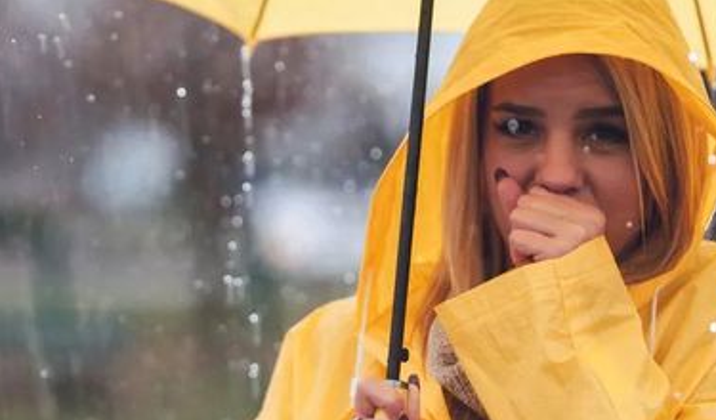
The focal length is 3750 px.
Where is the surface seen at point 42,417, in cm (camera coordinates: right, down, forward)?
(-178, 117, 2114)

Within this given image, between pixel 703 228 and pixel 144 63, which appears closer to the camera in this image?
pixel 703 228

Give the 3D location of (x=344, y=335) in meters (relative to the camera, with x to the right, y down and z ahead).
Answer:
(-0.02, 0.17, 5.15)

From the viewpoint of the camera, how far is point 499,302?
14.9 feet

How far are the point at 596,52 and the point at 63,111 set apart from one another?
19397 millimetres

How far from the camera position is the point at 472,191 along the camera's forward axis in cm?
510

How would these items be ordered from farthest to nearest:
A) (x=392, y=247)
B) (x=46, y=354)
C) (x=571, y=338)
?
(x=46, y=354), (x=392, y=247), (x=571, y=338)

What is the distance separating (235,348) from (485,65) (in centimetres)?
1862

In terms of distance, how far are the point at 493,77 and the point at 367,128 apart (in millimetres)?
21005

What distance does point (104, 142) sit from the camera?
24.8 m

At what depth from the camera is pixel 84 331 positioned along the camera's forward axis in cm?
2326

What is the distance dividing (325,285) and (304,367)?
1849 centimetres

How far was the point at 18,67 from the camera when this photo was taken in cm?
2460

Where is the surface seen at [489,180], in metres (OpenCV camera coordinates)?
(0.18, -0.04, 5.02)

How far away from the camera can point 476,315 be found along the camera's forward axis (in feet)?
15.0

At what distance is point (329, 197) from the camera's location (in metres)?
25.1

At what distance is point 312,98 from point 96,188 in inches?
82.8

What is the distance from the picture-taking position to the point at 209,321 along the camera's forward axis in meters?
24.1

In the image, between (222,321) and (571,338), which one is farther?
(222,321)

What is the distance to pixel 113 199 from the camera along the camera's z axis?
80.7 ft

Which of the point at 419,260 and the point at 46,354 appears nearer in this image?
the point at 419,260

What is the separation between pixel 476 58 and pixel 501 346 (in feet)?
1.95

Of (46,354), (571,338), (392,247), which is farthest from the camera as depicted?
(46,354)
